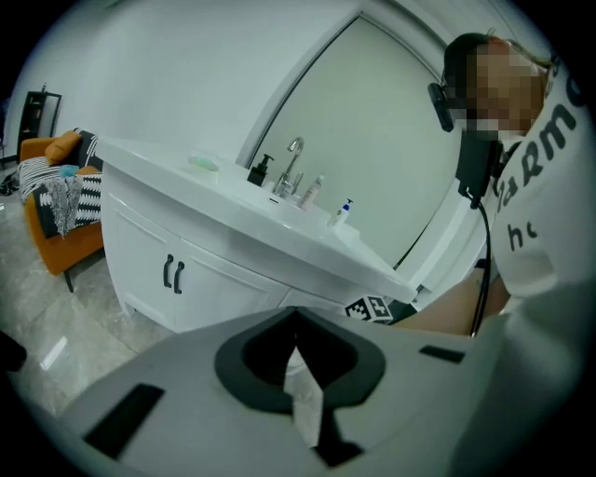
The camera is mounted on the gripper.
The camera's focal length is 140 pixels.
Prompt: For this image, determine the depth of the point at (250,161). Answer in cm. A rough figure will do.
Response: 74

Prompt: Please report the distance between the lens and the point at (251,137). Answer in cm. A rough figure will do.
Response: 60

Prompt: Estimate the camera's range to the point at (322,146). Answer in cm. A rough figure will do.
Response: 74

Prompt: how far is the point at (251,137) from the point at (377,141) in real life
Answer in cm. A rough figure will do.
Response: 78

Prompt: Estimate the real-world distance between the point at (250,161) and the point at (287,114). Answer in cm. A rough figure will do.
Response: 36

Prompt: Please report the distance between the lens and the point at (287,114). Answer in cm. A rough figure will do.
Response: 65

